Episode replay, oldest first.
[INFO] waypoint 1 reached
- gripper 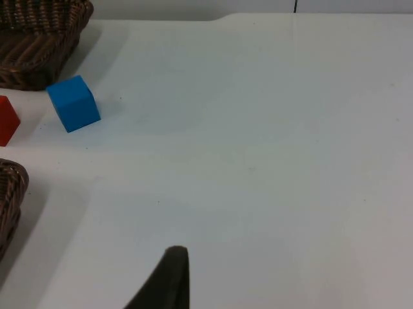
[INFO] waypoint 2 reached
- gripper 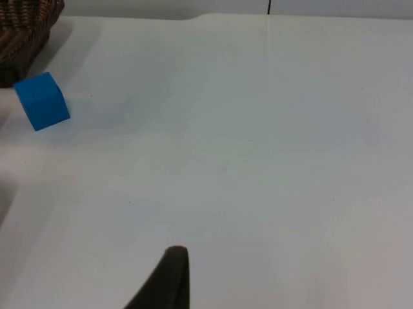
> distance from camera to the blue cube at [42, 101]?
0.509m
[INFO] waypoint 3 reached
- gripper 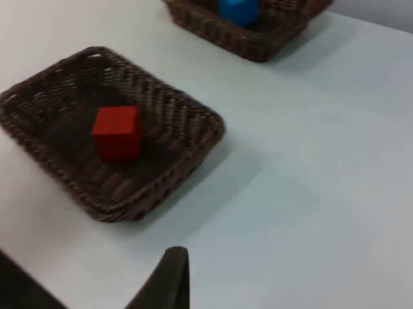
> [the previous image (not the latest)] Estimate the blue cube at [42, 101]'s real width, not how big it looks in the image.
0.050m
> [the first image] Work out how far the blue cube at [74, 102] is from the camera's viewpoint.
0.521m
